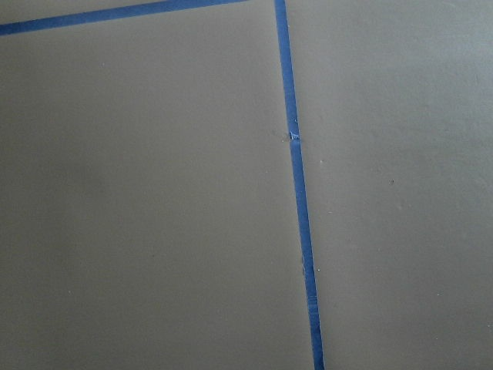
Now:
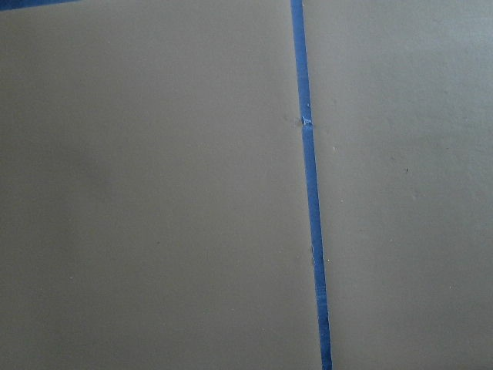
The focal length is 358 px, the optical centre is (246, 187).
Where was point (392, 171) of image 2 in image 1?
[378, 182]
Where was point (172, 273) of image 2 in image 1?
[167, 285]
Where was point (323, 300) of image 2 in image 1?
[315, 309]
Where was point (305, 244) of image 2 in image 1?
[295, 255]
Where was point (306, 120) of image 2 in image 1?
[293, 135]
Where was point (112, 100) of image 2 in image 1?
[107, 119]
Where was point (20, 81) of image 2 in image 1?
[18, 102]
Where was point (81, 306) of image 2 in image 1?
[79, 319]
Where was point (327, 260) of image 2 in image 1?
[317, 270]
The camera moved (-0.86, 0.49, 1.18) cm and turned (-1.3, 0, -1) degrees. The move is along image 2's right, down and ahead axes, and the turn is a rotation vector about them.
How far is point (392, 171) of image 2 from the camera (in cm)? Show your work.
In image 1: (378, 182)
Lens distortion: small
With the camera's turn undone = (378, 182) rotated by (1.3, 0, 1) degrees = (378, 176)
Shift in x = 378 - 392 = -14 px
Pixels from centre = 378 - 246 = 132 px
Depth = (focal length * move right - pixels from centre * move ahead) / shift = (358 * (-0.86) - 132 * 1.18) / (-14) = (-307.88 - 155.76) / (-14) = -463.64 / (-14) = 33.1 cm
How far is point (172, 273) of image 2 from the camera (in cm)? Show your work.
In image 1: (167, 285)
Lens distortion: small
With the camera's turn undone = (167, 285) rotated by (1.3, 0, 1) degrees = (166, 275)
Shift in x = 166 - 172 = -6 px, too small to triangulate
Depth: about 34.4 cm
